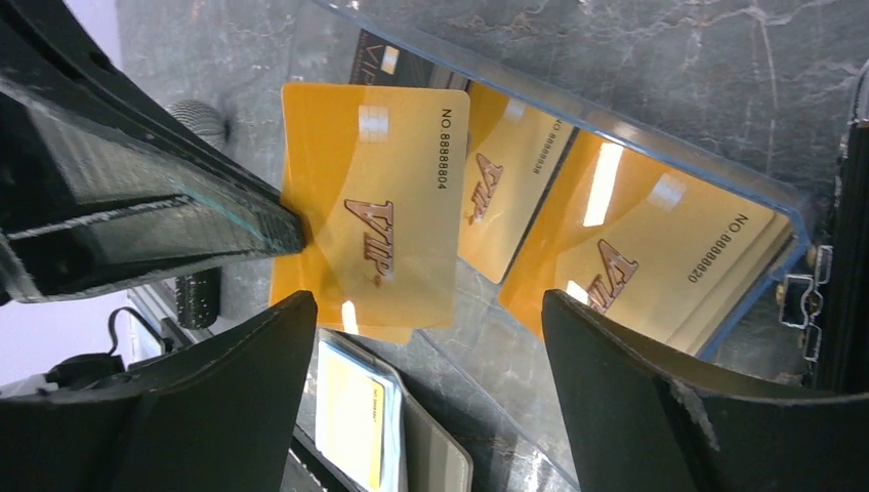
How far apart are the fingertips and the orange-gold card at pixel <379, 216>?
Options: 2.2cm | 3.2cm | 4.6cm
3.2cm
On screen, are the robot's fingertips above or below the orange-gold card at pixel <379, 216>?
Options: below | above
below
